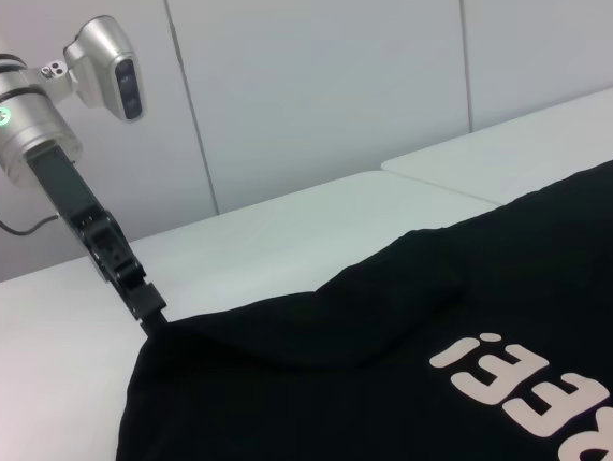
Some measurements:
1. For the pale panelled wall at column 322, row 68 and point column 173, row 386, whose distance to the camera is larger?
pale panelled wall at column 322, row 68
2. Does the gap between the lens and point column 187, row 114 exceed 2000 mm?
No.
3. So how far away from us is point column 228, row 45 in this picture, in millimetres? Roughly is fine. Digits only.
819
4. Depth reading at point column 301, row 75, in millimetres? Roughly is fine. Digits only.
863
